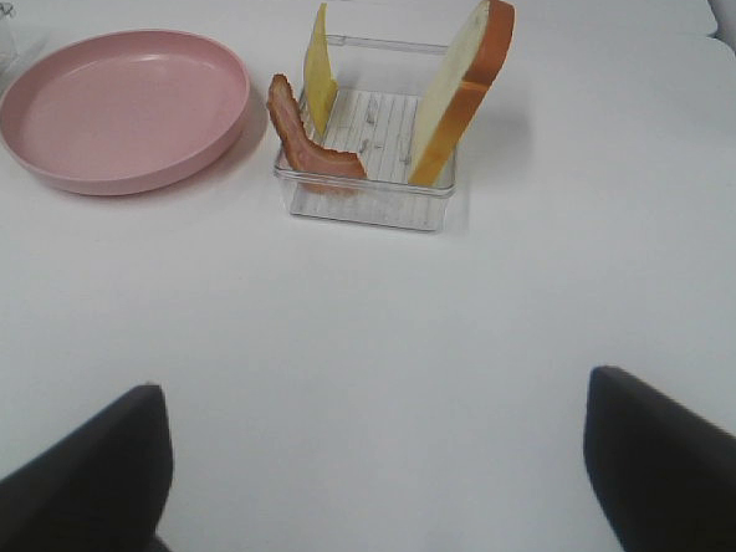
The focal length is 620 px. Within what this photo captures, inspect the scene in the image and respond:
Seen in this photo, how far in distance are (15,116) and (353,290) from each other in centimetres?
32.5

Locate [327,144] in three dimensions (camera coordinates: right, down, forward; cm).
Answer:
(-3.5, -11.4, 53.5)

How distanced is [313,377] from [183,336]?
3.64 inches

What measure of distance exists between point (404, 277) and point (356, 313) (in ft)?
0.15

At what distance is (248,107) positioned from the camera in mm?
519

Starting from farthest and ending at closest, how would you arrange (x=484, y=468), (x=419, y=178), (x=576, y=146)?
1. (x=576, y=146)
2. (x=419, y=178)
3. (x=484, y=468)

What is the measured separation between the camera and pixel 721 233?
1.565ft

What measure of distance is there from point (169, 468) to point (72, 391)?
1.000ft

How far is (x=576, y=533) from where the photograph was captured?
0.34 metres

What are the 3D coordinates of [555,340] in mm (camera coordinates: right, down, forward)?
(124, 42, 415)

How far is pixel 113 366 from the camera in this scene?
39.8cm

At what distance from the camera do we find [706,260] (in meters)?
0.46

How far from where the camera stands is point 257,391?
38.8 cm

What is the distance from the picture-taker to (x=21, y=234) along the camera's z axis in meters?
0.47

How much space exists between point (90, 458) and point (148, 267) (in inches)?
14.84

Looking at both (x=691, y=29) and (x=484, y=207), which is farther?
(x=691, y=29)

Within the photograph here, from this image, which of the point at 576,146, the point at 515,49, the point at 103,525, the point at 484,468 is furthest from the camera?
the point at 515,49

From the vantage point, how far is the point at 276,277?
17.47 inches

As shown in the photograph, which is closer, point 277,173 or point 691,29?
point 277,173

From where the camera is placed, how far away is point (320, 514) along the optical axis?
343 mm

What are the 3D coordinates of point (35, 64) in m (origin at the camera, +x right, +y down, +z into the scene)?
(-0.292, -0.186, 0.546)

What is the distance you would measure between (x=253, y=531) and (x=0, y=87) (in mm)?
481
